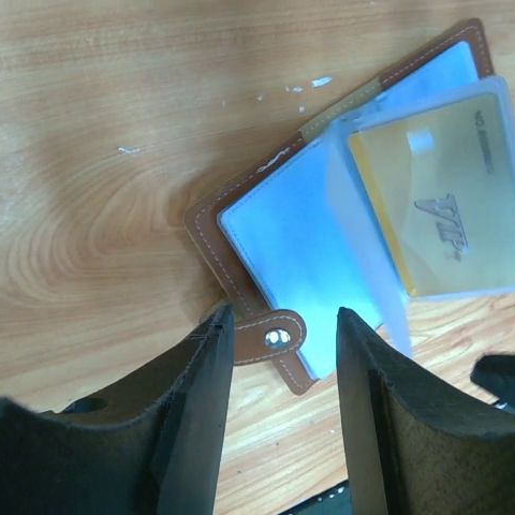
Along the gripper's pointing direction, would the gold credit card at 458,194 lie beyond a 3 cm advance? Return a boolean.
true

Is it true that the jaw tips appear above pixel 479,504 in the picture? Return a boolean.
True.

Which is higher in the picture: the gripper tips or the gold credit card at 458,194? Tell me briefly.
In the picture, the gold credit card at 458,194 appears higher than the gripper tips.

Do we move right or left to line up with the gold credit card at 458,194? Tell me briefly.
The gold credit card at 458,194 is positioned to the gripper's right.

